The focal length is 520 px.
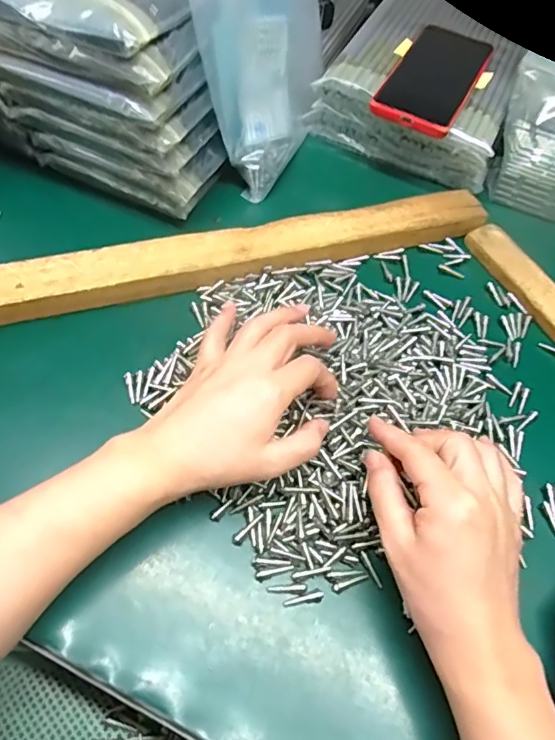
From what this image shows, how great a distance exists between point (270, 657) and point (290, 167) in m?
0.458

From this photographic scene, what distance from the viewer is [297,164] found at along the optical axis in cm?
55.1

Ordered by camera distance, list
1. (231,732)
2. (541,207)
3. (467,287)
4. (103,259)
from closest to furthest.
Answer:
(231,732) → (103,259) → (467,287) → (541,207)

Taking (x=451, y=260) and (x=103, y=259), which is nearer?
(x=103, y=259)

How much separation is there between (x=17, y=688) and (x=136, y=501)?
0.196 m

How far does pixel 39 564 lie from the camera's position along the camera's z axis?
26.8cm

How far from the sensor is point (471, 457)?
300 mm

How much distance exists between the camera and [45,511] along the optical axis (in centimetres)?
27.4

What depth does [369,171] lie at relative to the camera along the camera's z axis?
0.564 metres

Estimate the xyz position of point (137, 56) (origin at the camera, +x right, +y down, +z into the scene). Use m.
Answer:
(-0.094, -0.210, 0.347)

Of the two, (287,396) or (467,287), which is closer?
(287,396)

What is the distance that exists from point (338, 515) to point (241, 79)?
0.363m

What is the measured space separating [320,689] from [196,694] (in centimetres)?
7.0

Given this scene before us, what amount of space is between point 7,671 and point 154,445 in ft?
0.707

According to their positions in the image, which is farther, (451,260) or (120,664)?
(451,260)

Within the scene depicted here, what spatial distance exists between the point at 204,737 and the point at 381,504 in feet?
0.515

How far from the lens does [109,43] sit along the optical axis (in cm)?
33.3

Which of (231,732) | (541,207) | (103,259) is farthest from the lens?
(541,207)

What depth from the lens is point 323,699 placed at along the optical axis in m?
0.292

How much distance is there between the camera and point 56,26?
0.338 metres

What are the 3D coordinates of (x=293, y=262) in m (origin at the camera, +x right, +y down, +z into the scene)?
(0.014, -0.092, 0.440)

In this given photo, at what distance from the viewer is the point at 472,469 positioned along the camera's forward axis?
294mm

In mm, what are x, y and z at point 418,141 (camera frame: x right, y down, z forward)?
(137, -223, 503)
